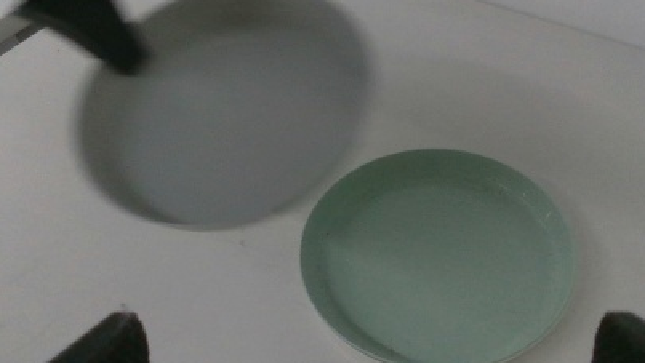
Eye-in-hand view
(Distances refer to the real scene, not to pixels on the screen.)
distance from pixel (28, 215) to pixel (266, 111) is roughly 9.9 in
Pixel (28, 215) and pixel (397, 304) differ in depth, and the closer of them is pixel (397, 304).
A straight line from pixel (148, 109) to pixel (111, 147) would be 1.3 in long.
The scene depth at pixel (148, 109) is 17.9 in.
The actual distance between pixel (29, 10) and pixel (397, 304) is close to 11.4 in.
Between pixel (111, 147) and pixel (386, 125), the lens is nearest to pixel (111, 147).
